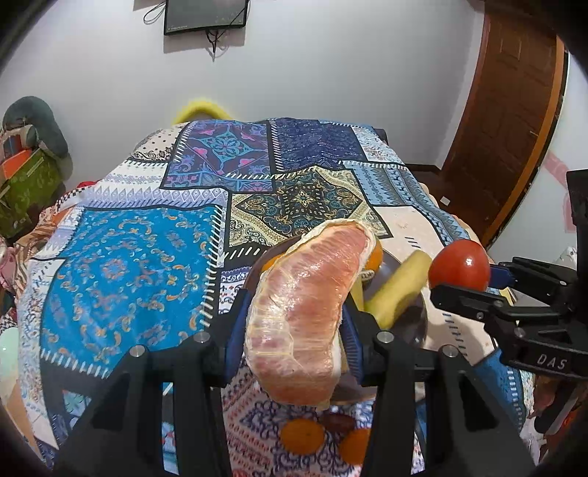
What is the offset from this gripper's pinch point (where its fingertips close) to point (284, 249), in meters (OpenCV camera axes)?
(-0.011, -0.020, 0.114)

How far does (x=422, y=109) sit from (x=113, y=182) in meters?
1.945

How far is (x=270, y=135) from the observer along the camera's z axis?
489 mm

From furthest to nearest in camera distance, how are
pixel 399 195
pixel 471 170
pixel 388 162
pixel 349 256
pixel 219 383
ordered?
pixel 471 170 → pixel 388 162 → pixel 399 195 → pixel 349 256 → pixel 219 383

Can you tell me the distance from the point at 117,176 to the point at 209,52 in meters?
0.941

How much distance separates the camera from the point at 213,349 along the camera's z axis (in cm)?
7.2

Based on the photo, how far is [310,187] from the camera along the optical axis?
1.217ft

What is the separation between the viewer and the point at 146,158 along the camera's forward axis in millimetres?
341

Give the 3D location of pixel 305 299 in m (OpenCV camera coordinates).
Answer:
(0.005, 0.028, 0.096)

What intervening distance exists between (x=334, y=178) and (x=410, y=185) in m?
0.183

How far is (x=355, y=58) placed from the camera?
3.275 ft

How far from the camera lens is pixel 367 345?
0.238 ft

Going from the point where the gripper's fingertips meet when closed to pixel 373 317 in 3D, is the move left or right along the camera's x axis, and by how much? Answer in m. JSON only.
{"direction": "right", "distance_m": 0.034}

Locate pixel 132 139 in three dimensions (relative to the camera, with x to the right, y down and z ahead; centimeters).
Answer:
(-89.7, -53.9, 92.8)

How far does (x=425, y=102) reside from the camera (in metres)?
1.329

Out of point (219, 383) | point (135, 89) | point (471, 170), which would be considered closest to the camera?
point (219, 383)

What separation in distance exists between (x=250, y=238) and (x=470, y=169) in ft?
6.890

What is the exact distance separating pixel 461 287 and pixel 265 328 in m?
0.115

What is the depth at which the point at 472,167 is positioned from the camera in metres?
1.458

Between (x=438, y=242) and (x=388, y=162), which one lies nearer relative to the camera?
(x=438, y=242)

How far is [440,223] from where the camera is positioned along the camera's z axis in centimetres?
34.3

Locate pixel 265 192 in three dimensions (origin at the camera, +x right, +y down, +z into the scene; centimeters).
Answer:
(-4.8, -7.3, 37.1)

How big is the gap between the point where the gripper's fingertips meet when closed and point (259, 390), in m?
0.105

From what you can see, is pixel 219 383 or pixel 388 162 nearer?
pixel 219 383

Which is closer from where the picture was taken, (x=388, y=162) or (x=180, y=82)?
(x=388, y=162)

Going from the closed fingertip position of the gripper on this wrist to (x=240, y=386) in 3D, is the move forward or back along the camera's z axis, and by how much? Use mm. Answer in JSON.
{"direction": "forward", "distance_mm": 28}

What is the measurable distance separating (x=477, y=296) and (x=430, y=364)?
0.069 m
